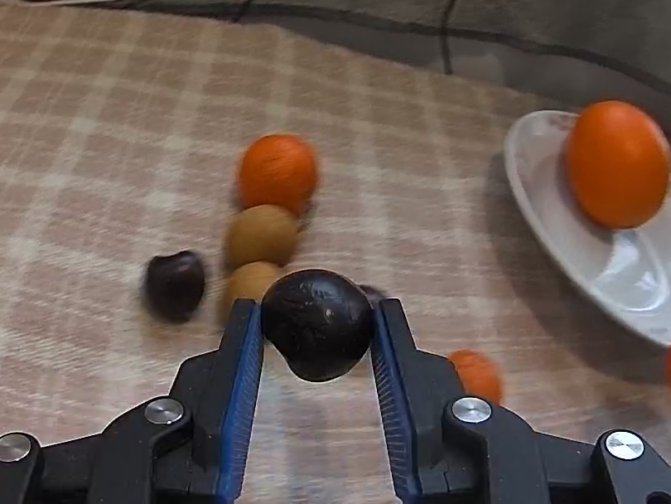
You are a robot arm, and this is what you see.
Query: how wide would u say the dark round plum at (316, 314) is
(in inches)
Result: Around 1 inch
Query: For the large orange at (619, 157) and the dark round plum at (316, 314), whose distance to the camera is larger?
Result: The large orange
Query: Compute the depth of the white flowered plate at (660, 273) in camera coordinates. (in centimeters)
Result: Around 26 centimeters
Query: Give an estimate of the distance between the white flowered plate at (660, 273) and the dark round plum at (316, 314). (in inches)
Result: Around 10 inches
